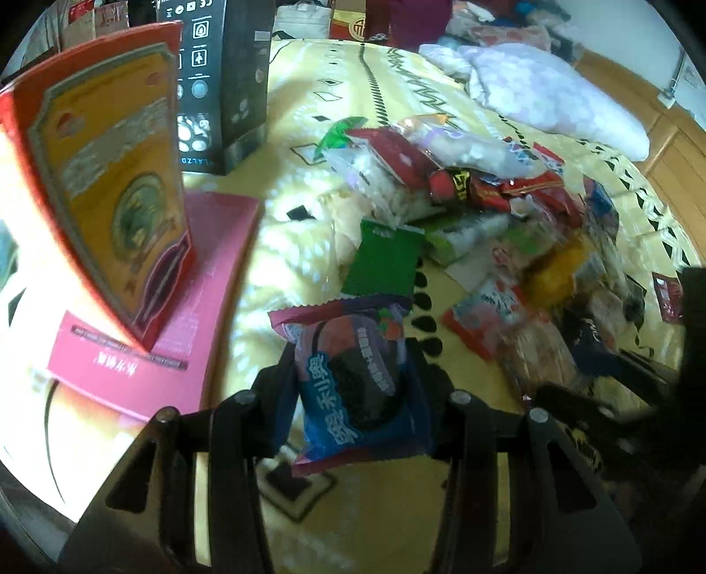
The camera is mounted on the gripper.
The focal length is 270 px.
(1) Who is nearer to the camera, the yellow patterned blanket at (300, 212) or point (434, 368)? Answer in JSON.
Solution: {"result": "point (434, 368)"}
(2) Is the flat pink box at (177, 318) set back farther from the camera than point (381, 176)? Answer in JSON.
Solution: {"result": false}
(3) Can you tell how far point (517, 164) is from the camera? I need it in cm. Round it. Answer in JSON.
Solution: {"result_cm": 18}
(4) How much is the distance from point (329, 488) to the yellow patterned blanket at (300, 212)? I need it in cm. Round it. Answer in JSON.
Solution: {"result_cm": 19}
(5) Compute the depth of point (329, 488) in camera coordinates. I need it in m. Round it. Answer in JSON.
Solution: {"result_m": 0.10}
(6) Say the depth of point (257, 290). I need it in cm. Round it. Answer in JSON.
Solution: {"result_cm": 17}
